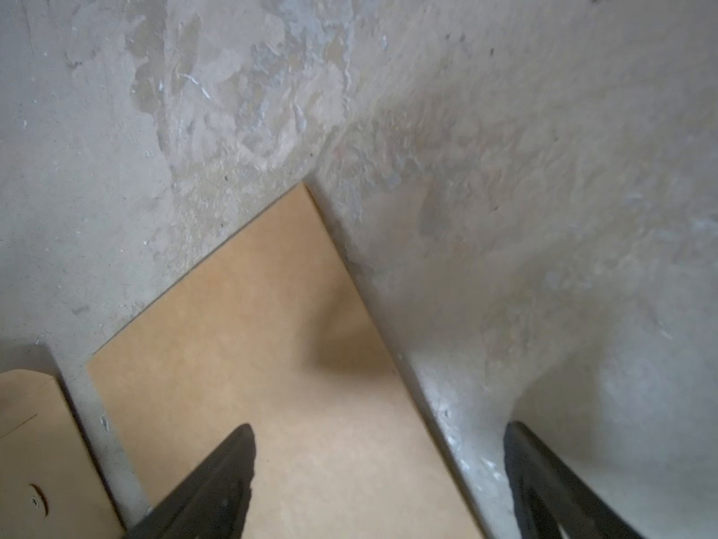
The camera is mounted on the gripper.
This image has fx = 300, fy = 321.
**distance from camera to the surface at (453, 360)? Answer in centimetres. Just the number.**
10.1

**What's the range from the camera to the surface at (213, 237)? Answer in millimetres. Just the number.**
138

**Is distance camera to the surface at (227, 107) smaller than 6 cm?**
Nope

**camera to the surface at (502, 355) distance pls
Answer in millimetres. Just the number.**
95

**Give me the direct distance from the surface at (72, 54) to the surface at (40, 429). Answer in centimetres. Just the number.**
21.8

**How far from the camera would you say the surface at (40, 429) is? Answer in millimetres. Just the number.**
215

